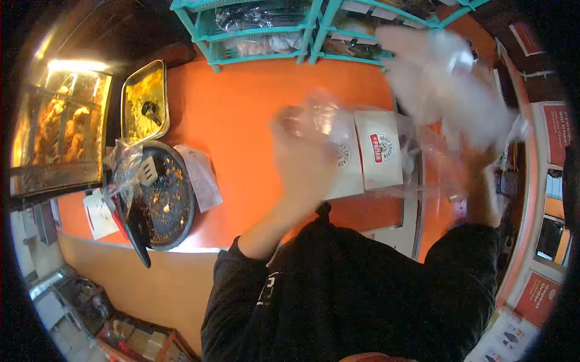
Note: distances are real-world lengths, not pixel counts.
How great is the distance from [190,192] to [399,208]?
669 mm

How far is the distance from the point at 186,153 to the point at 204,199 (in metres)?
0.14

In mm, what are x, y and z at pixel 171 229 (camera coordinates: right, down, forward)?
(-386, 132, 484)

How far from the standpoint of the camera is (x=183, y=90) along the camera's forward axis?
1.565ft

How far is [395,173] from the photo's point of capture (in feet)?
1.27

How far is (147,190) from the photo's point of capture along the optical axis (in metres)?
0.47

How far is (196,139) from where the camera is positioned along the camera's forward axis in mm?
509

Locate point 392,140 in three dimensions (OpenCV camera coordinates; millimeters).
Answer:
(231, -110, 379)

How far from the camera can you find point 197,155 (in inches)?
18.94

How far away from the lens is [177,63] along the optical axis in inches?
17.14

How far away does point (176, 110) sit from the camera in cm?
49.0

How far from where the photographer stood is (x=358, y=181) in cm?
38.2

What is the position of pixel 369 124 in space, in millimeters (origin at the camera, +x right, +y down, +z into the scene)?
(168, -140, 370)

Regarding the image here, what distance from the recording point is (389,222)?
22.14 inches
